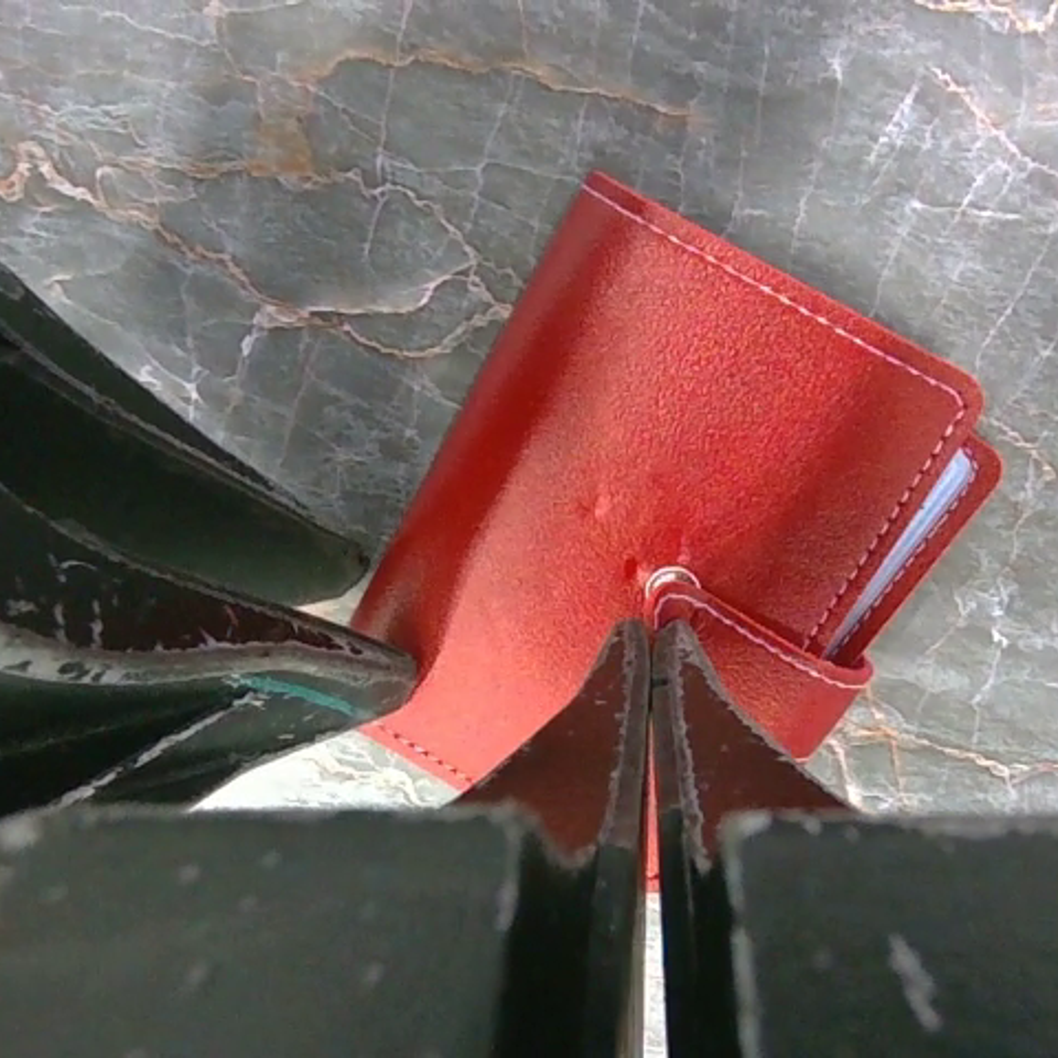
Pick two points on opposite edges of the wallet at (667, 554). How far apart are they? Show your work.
Actual size ≈ 8.2 cm
Edge pixels: (449, 435), (870, 666)
Apparent size = √((870 - 449)² + (666 - 435)²) = 480 px
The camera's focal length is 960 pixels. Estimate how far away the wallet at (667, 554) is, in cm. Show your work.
Distance from the camera = focal length × actual size / apparent size = 960 × 8.2 / 480 = 16.4 cm
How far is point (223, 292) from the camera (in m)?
0.17
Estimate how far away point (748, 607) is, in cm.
15.7
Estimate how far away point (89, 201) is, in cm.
16.4
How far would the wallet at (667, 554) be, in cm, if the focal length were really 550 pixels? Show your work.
Distance from the camera = focal length × actual size / apparent size = 550 × 8.2 / 480 = 9.4 cm
